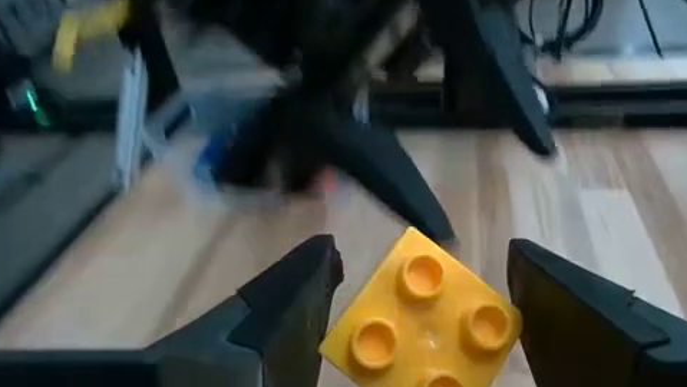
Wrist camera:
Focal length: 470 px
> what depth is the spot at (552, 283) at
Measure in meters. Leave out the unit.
0.080
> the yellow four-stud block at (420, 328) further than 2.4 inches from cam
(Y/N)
Y.
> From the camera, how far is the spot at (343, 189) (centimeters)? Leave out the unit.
45.3
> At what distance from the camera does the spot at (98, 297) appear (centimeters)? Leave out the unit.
38.7
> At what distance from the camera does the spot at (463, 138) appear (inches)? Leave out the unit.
19.5
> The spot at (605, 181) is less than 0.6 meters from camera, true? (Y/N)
Y.
